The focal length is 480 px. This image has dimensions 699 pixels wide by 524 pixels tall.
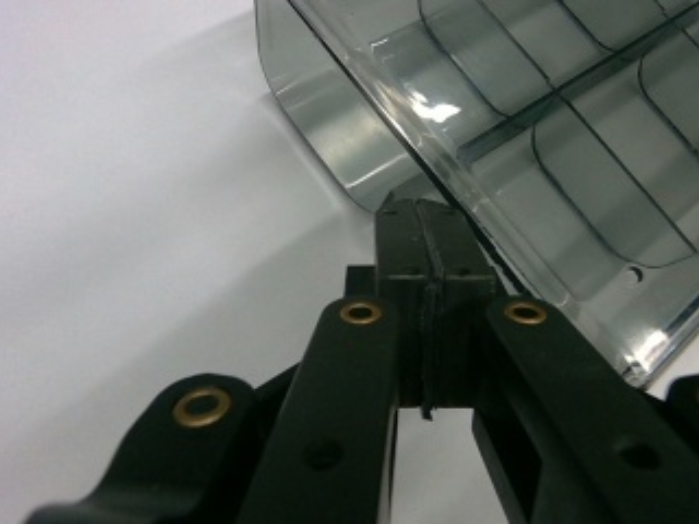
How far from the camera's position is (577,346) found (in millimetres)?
67

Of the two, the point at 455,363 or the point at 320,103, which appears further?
the point at 320,103

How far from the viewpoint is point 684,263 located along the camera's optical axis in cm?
15.2

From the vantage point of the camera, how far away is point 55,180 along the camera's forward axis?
13.2cm

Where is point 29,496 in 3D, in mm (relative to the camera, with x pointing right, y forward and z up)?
(-70, 108, -52)

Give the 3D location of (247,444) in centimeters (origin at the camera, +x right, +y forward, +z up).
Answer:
(-1.3, 6.2, -2.4)

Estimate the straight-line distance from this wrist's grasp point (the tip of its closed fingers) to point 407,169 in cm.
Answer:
4.7

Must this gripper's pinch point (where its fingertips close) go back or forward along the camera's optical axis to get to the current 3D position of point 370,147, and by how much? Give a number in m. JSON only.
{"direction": "forward", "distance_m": 0.036}

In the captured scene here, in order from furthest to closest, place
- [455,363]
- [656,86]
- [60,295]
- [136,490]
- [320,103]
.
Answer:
[656,86]
[320,103]
[60,295]
[455,363]
[136,490]

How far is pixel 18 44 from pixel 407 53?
0.117 meters

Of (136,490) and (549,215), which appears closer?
(136,490)

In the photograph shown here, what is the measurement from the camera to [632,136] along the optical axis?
164mm

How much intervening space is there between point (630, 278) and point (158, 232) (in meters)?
0.144

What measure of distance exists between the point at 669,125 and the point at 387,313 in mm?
158

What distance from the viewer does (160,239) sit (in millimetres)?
131

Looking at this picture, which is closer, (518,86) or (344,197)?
(344,197)

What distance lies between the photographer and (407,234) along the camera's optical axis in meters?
0.098

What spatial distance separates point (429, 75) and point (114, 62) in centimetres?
9.8

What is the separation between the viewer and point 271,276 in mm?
132

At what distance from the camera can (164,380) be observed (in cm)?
11.9

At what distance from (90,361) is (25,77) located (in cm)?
8.5

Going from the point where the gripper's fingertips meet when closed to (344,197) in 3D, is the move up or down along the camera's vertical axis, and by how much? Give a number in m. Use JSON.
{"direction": "up", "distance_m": 0.021}

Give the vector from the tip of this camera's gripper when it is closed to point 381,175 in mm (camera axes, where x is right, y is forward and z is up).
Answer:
(-7, 33, 28)

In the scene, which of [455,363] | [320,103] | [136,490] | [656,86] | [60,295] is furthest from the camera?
[656,86]

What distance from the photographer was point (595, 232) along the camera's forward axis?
0.489 feet

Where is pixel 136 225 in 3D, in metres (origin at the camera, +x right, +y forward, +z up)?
(-0.057, 0.131, 0.010)

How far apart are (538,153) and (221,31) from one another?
0.111 meters
